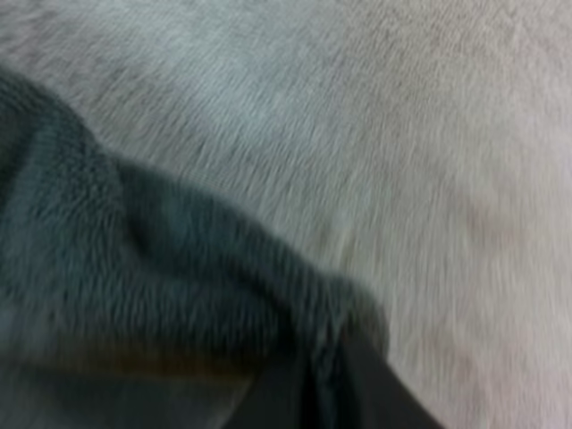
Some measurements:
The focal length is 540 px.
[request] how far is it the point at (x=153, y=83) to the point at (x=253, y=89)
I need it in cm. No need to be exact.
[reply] It comes to 4 cm.
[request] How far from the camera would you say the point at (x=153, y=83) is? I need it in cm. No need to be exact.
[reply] Its depth is about 23 cm.
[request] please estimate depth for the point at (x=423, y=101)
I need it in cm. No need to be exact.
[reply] 25 cm.
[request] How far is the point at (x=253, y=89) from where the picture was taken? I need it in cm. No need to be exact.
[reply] 24 cm from the camera.
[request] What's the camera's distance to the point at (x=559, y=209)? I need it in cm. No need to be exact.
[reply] Its depth is about 26 cm.
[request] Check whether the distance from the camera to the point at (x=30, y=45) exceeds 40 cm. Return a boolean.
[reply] False
